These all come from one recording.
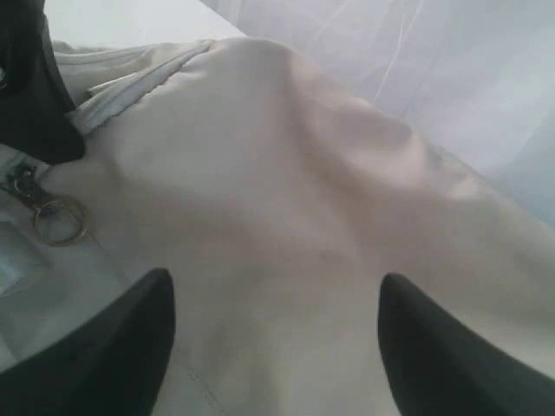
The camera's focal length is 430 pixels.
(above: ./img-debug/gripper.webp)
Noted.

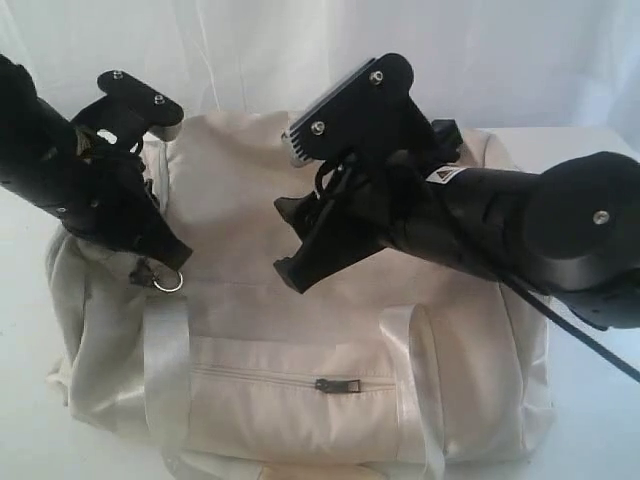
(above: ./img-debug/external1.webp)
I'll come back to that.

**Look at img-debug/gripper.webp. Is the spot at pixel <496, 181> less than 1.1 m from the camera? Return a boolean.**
True

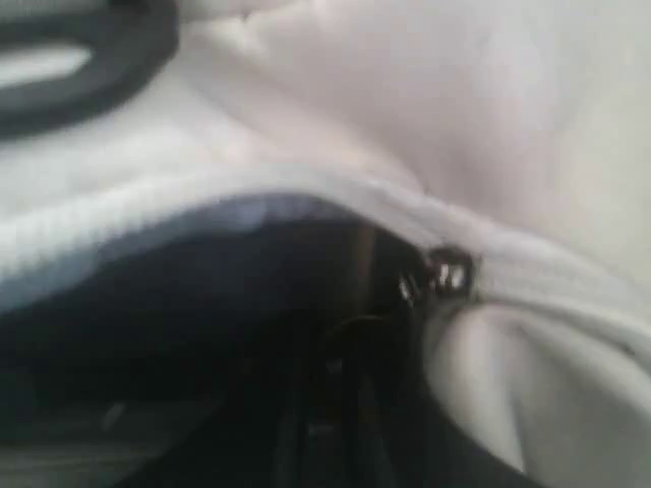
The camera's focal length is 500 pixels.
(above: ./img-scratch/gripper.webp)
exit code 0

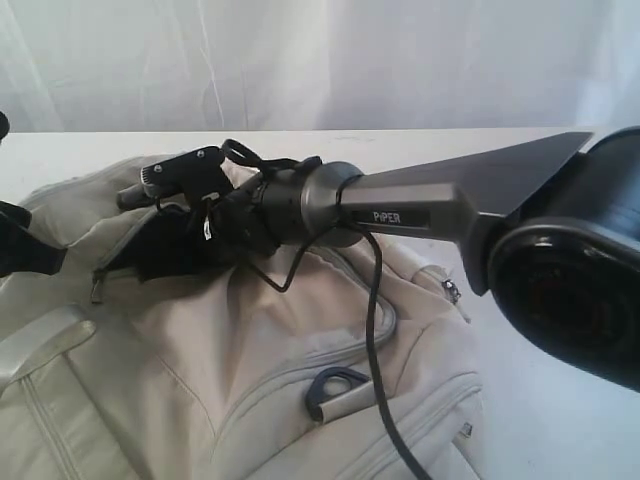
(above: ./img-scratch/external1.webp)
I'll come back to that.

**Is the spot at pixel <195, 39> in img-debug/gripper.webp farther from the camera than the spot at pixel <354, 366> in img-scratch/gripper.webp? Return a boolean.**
True

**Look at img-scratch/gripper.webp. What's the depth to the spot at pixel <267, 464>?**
0.064 m

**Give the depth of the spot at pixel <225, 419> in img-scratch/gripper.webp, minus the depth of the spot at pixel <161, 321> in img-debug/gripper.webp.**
-0.031 m

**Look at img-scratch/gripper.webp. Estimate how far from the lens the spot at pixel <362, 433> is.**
0.077 m

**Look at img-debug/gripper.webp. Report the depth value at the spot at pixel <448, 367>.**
0.078 m

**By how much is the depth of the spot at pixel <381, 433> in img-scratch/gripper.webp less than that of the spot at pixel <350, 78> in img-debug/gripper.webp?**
0.618 m

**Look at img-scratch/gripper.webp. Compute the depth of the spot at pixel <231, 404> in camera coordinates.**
0.080 m

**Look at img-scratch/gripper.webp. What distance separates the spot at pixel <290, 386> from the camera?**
0.086 m

